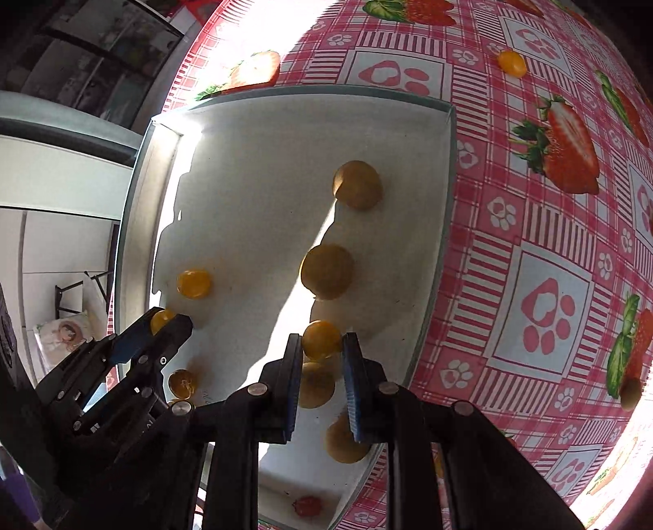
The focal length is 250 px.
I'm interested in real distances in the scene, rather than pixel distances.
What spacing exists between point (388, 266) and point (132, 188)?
0.612 ft

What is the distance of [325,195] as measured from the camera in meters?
0.131

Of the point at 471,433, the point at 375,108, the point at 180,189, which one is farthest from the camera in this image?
the point at 180,189

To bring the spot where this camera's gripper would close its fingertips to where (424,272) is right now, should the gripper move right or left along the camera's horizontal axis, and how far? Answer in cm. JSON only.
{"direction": "right", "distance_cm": 5.1}

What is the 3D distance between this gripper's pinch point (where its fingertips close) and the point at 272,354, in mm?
33

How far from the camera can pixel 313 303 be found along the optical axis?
0.134 meters

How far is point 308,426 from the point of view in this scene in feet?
0.453

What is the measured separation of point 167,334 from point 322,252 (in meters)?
0.109

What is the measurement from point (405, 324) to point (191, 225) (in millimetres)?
153

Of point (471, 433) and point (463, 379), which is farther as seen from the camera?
point (463, 379)

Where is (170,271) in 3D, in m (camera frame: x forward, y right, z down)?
(0.166, -0.113, -0.005)

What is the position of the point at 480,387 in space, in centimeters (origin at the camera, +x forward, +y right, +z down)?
(11.2, 9.1, 6.2)

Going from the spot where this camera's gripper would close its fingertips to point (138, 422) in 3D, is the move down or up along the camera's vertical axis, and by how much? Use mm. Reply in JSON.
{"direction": "down", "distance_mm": 29}

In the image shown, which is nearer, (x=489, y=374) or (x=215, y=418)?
(x=215, y=418)

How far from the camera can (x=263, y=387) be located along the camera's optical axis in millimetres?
78

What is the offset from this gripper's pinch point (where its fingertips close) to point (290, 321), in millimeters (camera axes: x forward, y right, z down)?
(9, -18, -12)

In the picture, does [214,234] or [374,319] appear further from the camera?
[214,234]

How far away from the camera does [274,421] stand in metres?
0.067

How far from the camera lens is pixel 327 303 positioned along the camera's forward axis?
0.132m

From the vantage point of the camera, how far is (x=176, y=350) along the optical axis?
13.9 centimetres

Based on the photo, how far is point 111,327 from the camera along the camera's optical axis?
0.165m

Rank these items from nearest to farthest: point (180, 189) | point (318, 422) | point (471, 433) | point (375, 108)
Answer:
point (471, 433), point (375, 108), point (318, 422), point (180, 189)

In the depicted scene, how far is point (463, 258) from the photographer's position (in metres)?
0.116

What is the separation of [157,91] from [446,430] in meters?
1.794

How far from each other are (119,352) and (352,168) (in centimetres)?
18.6

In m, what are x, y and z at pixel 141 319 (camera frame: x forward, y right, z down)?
(0.147, -0.130, 0.030)
